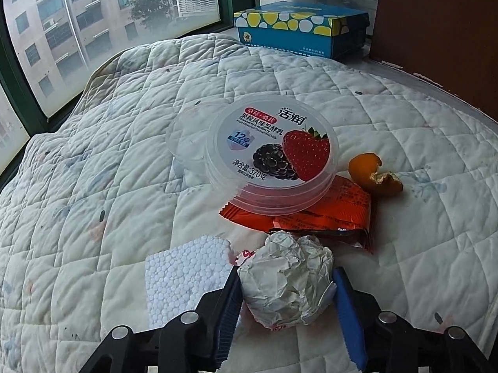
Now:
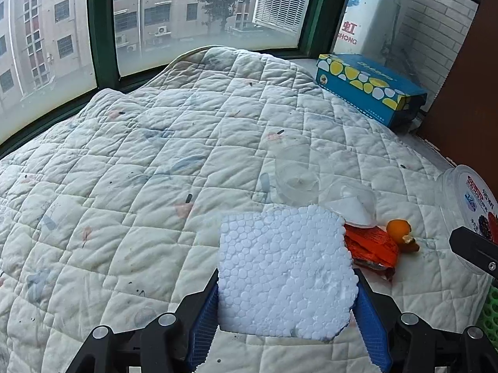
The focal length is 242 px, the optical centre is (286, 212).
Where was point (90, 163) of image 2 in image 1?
[28, 214]
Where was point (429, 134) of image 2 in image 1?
[385, 53]
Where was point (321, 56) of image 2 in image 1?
[236, 15]
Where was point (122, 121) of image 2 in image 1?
[49, 160]
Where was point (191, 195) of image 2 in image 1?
[104, 211]
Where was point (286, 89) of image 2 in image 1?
[206, 60]
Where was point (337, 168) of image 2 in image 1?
hidden
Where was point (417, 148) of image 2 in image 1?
[375, 71]
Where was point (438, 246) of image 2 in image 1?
[432, 176]
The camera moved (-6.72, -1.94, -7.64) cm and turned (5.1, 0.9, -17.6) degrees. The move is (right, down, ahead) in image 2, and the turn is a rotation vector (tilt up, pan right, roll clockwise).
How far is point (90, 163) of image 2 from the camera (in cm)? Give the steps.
Match in image 1: (28, 214)
Lens distortion: too large to triangulate
Depth: about 26.6 cm
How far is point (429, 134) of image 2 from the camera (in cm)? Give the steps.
Match in image 1: (385, 53)
Lens distortion: too large to triangulate
Depth: about 44.4 cm
